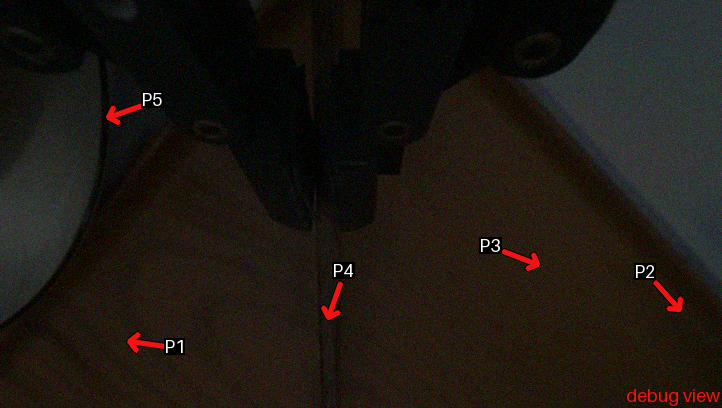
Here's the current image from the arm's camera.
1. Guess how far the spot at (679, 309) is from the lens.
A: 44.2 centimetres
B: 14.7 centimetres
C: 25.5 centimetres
B
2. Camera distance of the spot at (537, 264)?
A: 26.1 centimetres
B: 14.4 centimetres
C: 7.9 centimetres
B
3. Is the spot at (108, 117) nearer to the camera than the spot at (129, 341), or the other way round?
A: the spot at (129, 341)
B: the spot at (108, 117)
B
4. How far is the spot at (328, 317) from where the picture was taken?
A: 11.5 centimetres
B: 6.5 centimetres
A
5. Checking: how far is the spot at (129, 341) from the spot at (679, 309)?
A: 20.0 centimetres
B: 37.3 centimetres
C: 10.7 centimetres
A
